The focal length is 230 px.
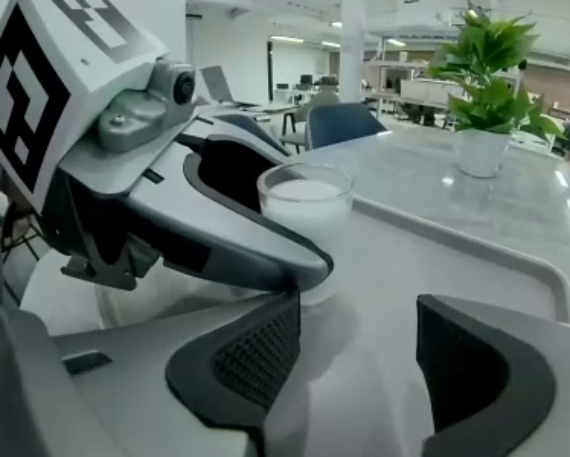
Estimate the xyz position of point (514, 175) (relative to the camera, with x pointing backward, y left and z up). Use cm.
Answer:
(-33.9, -50.1, 9.7)

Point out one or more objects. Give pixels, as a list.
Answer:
- cup [305, 204]

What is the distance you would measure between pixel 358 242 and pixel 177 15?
10.460 feet

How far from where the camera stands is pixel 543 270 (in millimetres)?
128

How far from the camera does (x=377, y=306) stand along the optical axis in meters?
0.161

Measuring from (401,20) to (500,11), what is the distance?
92.48 inches

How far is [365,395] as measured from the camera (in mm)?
117

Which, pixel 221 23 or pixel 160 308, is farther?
pixel 221 23

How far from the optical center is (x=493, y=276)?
152 millimetres

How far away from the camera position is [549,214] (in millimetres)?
216

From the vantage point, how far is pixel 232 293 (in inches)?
7.62

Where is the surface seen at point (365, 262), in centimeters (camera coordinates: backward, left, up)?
(-19.9, -7.0, -3.2)

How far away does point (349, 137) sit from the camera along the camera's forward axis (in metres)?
0.704

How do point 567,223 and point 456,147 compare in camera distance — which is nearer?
point 567,223

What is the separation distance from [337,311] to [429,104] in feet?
8.972

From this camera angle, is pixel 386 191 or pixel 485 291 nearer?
pixel 485 291

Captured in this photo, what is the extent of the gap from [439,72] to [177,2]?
3.126m

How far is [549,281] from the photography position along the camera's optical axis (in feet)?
0.397
